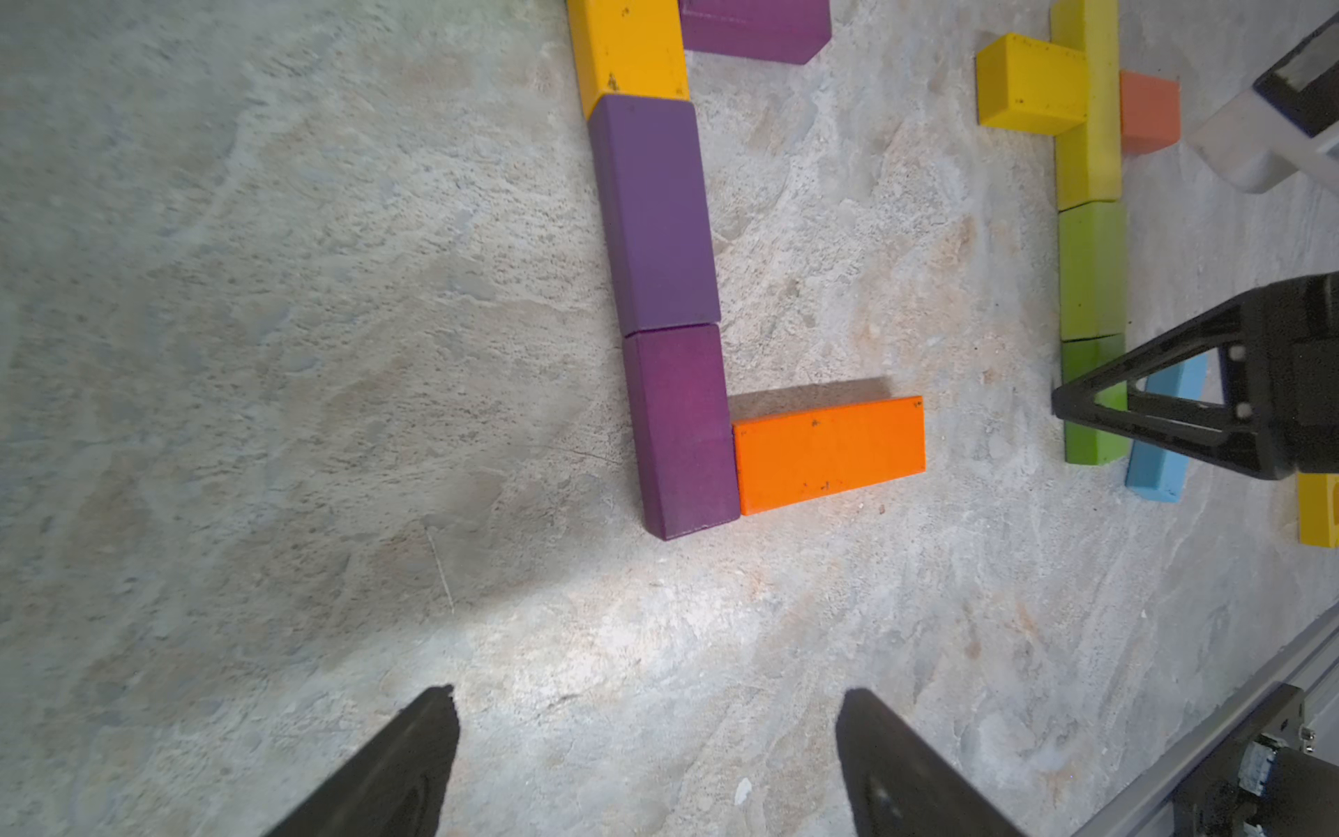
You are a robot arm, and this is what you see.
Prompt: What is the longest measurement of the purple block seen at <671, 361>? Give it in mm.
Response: ~57 mm.

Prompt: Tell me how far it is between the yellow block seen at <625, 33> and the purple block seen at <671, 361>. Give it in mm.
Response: ~83 mm.

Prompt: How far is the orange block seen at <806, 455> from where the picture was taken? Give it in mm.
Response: ~158 mm.

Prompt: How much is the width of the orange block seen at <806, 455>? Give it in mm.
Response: ~27 mm.

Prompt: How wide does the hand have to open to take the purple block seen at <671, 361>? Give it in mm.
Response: ~30 mm.

